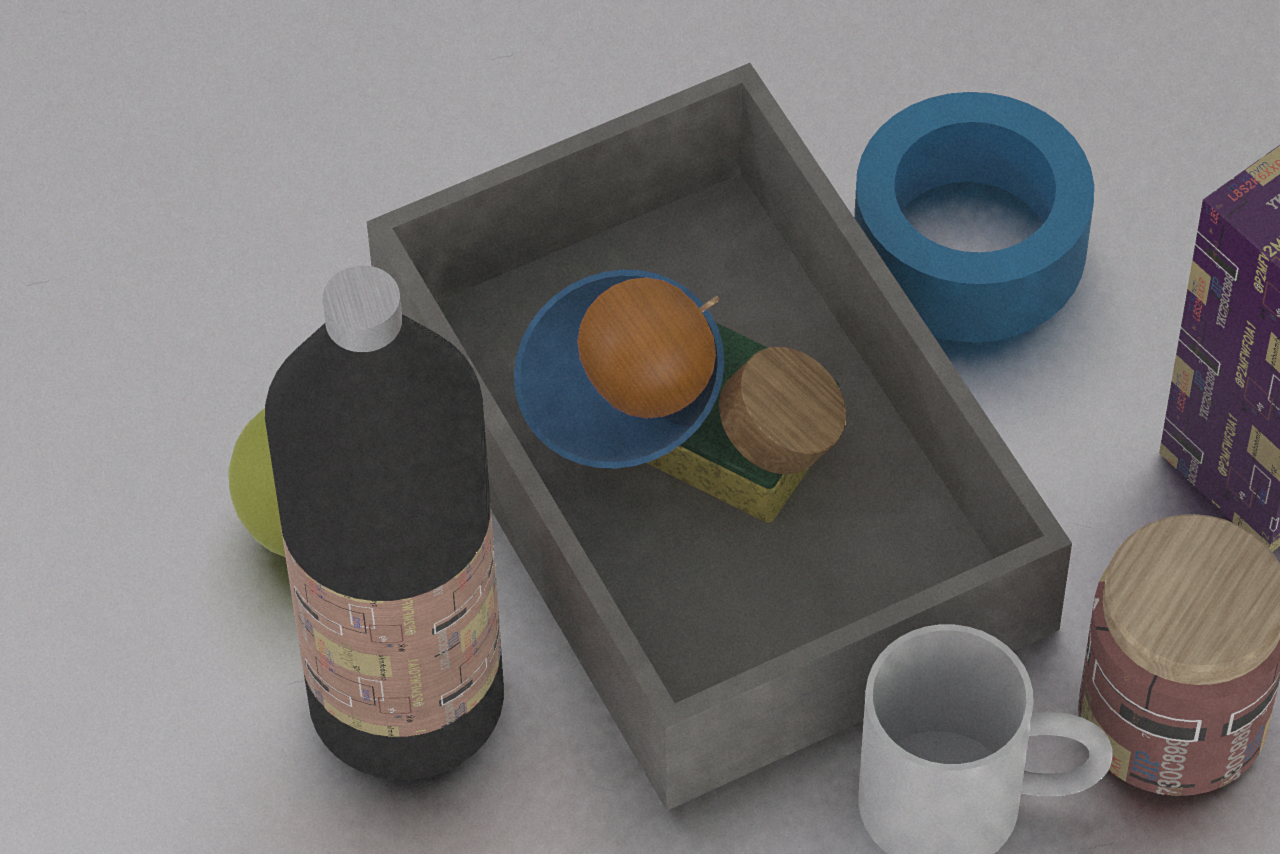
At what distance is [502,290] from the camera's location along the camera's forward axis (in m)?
2.01

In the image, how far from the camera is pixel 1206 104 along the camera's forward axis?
81.65 inches

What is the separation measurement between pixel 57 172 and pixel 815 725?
48.1cm

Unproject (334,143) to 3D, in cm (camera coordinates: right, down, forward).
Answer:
(-14.9, -13.8, 206.6)

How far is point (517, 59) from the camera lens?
2.09m

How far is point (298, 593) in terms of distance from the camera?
1779mm

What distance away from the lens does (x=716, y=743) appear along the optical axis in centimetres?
183.5

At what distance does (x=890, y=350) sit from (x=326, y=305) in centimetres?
39.1

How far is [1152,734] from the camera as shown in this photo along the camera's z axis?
71.60 inches

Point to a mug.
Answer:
(957, 721)

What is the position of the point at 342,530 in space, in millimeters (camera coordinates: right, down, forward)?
(-120, 42, 1701)

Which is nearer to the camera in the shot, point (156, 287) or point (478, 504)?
point (478, 504)

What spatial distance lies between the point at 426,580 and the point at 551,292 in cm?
30.6

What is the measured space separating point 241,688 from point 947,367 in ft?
1.14

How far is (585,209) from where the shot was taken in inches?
79.11

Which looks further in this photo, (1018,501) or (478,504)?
(1018,501)

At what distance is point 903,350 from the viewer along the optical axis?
192.8 centimetres

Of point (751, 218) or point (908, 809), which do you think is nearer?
point (908, 809)
